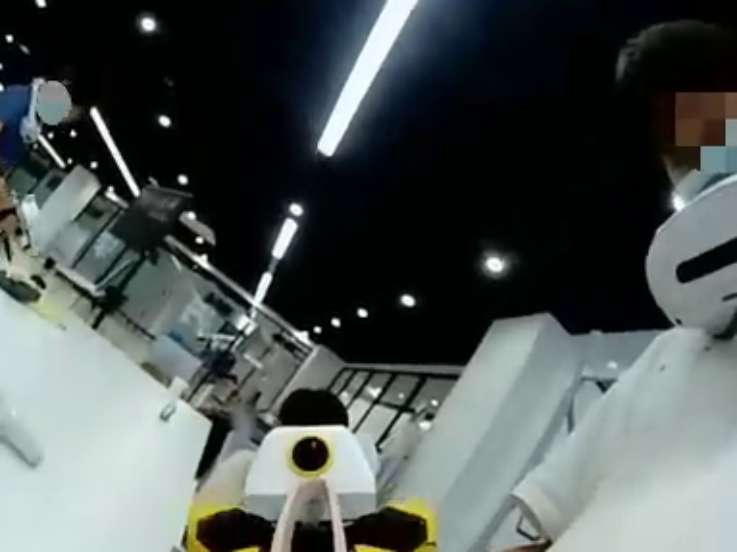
### Depth-wise, how much farther is the spot at (283, 141) than the spot at (466, 499), in m?
1.41 m

### dist the spot at (418, 451) to the spot at (474, 474), in m?
0.71 m

### Depth to the spot at (328, 327), please. Answer in m.
5.86 m

### What's the straight distance from the spot at (283, 141) over to the spot at (289, 177), in m?
0.51 m

### Who's closer to the camera, the spot at (289, 177) or the spot at (418, 451)?
The spot at (418, 451)

### Let me know whether the spot at (303, 47) is farther from the camera than 1 m. (Y/N)
Y

### What's the depth of the spot at (474, 474) in this frame, in m?
2.24 m

### Please determine how far apart the spot at (466, 499) and the spot at (303, 47) are. Answer in m.
3.16 m

